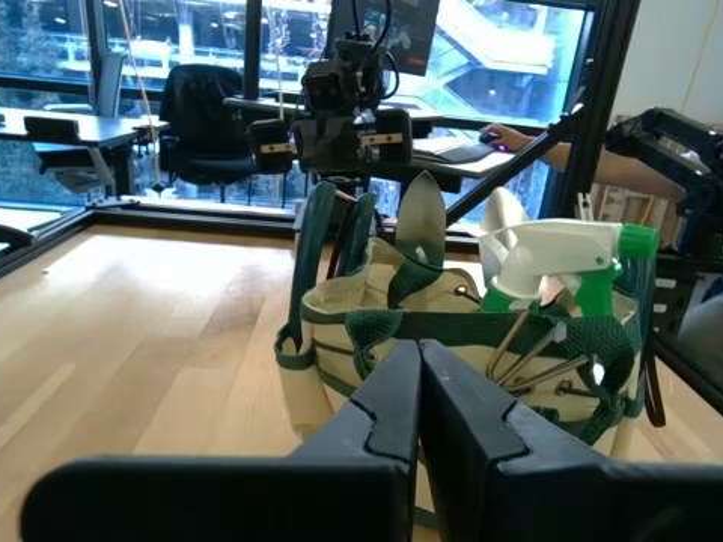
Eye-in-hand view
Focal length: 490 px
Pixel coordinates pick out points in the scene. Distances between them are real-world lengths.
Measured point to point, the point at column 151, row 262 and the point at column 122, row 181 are 1894 mm apart.
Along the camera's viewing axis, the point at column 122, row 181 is 2284 mm out.
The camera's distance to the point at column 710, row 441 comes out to 390 mm.
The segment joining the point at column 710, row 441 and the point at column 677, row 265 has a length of 487 mm.
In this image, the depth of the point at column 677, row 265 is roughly 790 mm.
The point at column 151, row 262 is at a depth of 635 mm.
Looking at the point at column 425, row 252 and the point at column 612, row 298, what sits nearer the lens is the point at column 612, row 298.
